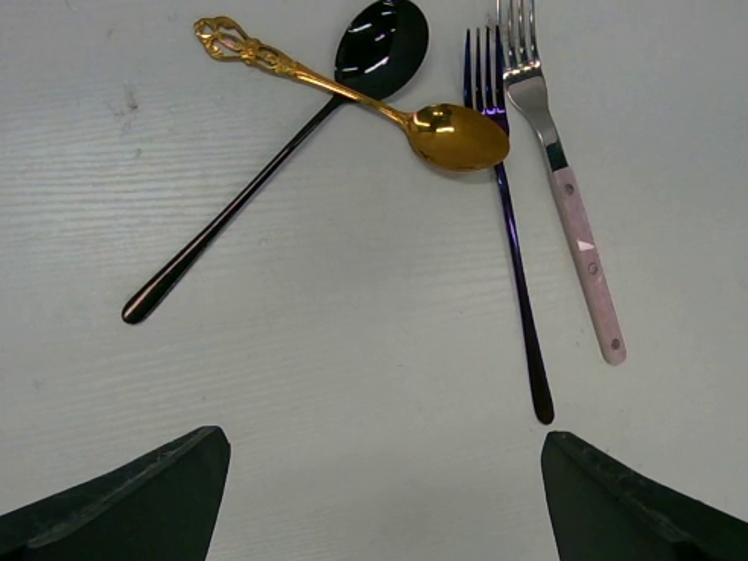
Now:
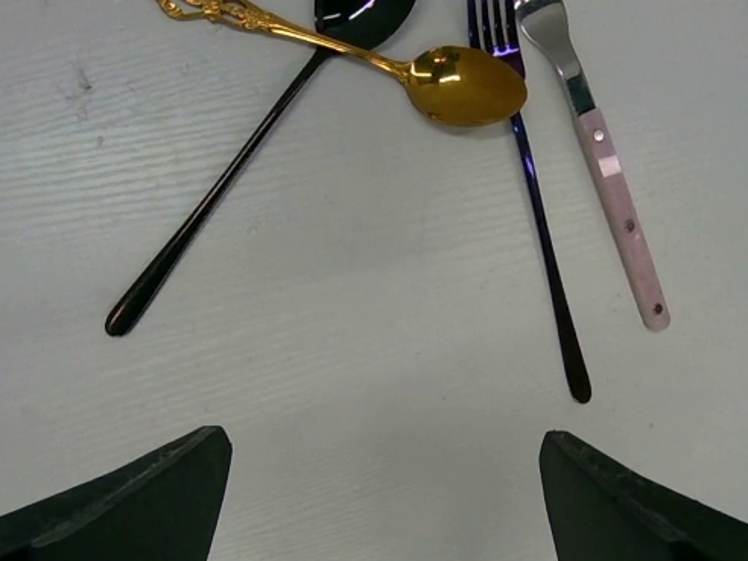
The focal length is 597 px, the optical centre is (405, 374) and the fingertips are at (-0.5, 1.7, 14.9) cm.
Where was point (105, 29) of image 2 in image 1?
[156, 62]
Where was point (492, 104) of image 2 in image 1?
[479, 153]
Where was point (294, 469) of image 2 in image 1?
[280, 462]
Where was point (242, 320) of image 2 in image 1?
[246, 320]
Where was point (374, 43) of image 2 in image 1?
[384, 95]
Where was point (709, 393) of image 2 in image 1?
[659, 425]
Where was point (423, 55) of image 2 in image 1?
[424, 109]
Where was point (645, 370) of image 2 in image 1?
[603, 399]
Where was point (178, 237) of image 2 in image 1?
[197, 242]
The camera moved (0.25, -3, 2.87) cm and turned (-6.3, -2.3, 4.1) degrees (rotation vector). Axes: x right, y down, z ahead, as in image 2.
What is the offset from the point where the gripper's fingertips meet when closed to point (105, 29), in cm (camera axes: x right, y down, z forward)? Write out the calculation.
Match in image 1: (156, 62)
Lens distortion: small
Without the rotation = (156, 62) rotated by (6.3, 2.3, -4.1) degrees = (144, -1)
Parallax in x = 144 - 105 = 39 px
Pixels from centre = 144 - 405 = -261 px
Depth = (focal length * move right - pixels from centre * move ahead) / parallax = (597 * 0.25 - (-261) * 2.87) / 39 = (149.25 - (-749.07)) / 39 = 898.32 / 39 = 23.0 cm
Right of the camera ~ -11.8 cm
Down from the camera ~ -13.5 cm
From the fingertips = (right, down, depth) - fingertips = (-11.8, -13.5, 23.0) - (-0.5, 1.7, 14.9) = (-11.3, -15.2, 8.1) cm
Between the fingers? no
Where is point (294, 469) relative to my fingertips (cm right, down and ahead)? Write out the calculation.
Match in image 1: (280, 462)
Lens distortion: small
Without the rotation = (280, 462) rotated by (6.3, 2.3, -4.1) degrees = (310, 403)
Parallax in y = 403 - 469 = -66 px
Pixels from centre = 403 - 374 = 29 px
Depth = (focal length * move down - pixels from centre * move ahead) / parallax = (597 * (-3) - 29 * 2.87) / (-66) = (-1791 - 83.23) / (-66) = -1874.23 / (-66) = 28.4 cm
Right of the camera = (x - centre x) * depth / focal length = (294 - 405) * 28.4 / 597 = -5.3 cm
Down from the camera = (y - centre y) * depth / focal length = (469 - 374) * 28.4 / 597 = 4.5 cm
From the fingertips = (right, down, depth) - fingertips = (-5.3, 4.5, 28.4) - (-0.5, 1.7, 14.9) = (-4.8, 2.8, 13.5) cm
Between the fingers? no
